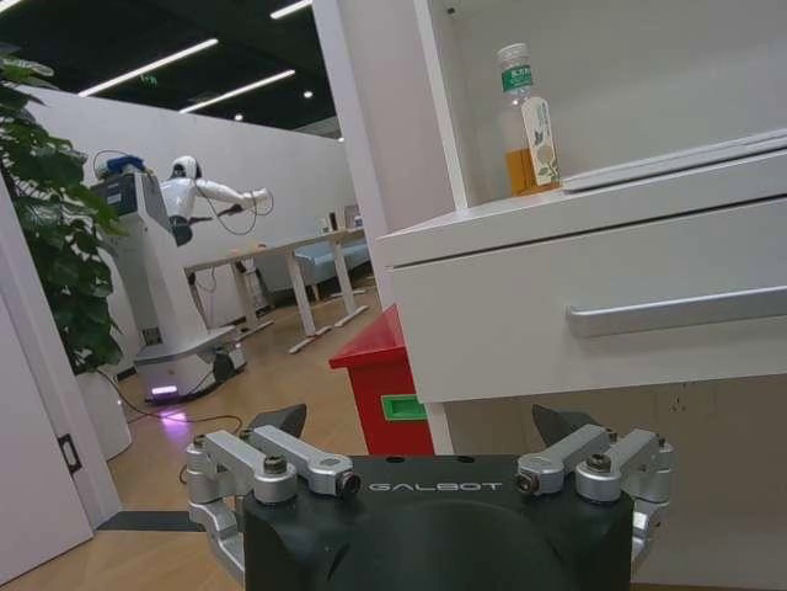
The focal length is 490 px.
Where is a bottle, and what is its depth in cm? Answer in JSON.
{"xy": [531, 160], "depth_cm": 65.6}
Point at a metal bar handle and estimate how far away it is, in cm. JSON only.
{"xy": [764, 302], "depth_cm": 30.2}
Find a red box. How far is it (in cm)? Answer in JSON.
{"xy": [375, 360], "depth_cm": 65.7}
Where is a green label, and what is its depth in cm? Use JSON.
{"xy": [518, 76], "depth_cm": 64.8}
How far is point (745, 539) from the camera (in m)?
0.802
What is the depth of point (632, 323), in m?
0.327
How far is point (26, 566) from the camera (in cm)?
133.3
